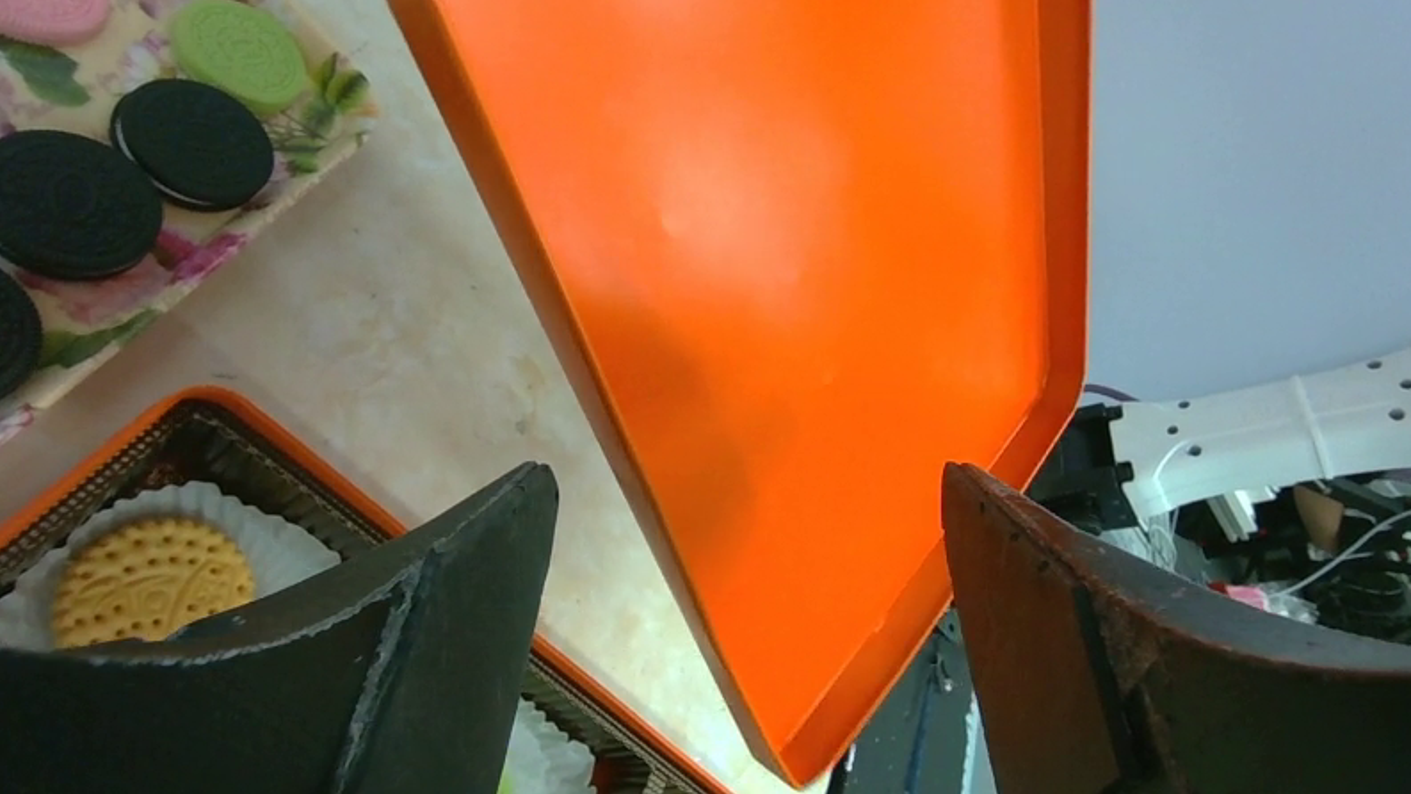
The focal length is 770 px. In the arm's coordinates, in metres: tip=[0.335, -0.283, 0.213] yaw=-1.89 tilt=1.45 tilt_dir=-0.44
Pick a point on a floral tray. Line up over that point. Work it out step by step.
Floral tray: pixel (48, 89)
Spot straight below the gripper: (348, 638)
Error right in the image ~ -0.142 m
Error up in the image ~ 0.148 m
Image right, in the arm's axes = (cos(yaw), sin(yaw)) = (cos(-1.89), sin(-1.89)) = (-0.314, -0.949)
Image up, in the arm's axes = (-sin(yaw), cos(yaw)) = (0.949, -0.314)
Move = error right * image right + error up * image up = -0.142 * (-0.314, -0.949) + 0.148 * (0.949, -0.314) = (0.185, 0.088) m
New position = tip + move = (0.335, -0.283) + (0.185, 0.088) = (0.520, -0.195) m
Distance to move = sqrt(0.185**2 + 0.088**2) = 0.205 m
Lined up before moving (within 0.02 m)? 0.205 >= 0.02, so no
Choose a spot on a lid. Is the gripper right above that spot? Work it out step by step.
Lid: pixel (773, 136)
Spot straight below the gripper: (348, 638)
Error right in the image ~ -0.007 m (measured in the arm's xy plane; from this camera angle, the point appears right of the landing spot)
Error up in the image ~ 0.081 m
Image right, in the arm's axes = (cos(yaw), sin(yaw)) = (cos(-1.89), sin(-1.89)) = (-0.314, -0.949)
Image up, in the arm's axes = (-sin(yaw), cos(yaw)) = (0.949, -0.314)
Move = error right * image right + error up * image up = -0.007 * (-0.314, -0.949) + 0.081 * (0.949, -0.314) = (0.079, -0.019) m
New position = tip + move = (0.335, -0.283) + (0.079, -0.019) = (0.414, -0.302) m
Distance to move = sqrt(0.079**2 + (-0.019)**2) = 0.081 m
Lined up (within 0.02 m)? 0.081 >= 0.02, so no
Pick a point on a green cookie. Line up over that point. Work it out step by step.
Green cookie: pixel (237, 54)
Spot straight below the gripper: (348, 638)
Error right in the image ~ -0.104 m
Error up in the image ~ 0.196 m
Image right, in the arm's axes = (cos(yaw), sin(yaw)) = (cos(-1.89), sin(-1.89)) = (-0.314, -0.949)
Image up, in the arm's axes = (-sin(yaw), cos(yaw)) = (0.949, -0.314)
Move = error right * image right + error up * image up = -0.104 * (-0.314, -0.949) + 0.196 * (0.949, -0.314) = (0.219, 0.037) m
New position = tip + move = (0.335, -0.283) + (0.219, 0.037) = (0.554, -0.246) m
Distance to move = sqrt(0.219**2 + 0.037**2) = 0.222 m
Lined up before moving (within 0.02 m)? 0.222 >= 0.02, so no
